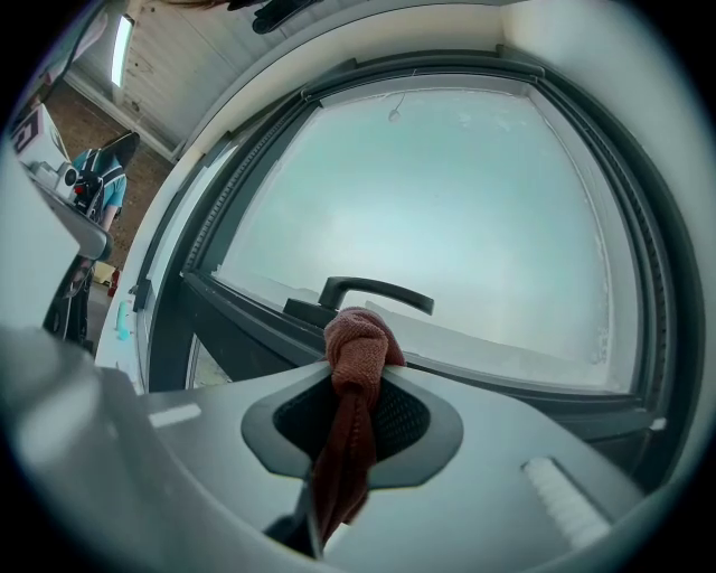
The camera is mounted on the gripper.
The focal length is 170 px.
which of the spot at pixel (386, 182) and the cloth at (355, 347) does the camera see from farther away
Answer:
The spot at pixel (386, 182)
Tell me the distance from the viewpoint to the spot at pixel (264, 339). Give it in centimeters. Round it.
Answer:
15 cm
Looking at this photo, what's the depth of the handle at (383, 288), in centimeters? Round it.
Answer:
16 cm
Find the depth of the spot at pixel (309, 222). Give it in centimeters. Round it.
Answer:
29 cm
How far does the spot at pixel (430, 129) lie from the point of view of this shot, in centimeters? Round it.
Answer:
27 cm
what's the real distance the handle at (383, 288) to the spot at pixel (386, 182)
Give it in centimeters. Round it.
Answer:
20 cm
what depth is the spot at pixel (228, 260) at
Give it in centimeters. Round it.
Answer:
37 cm
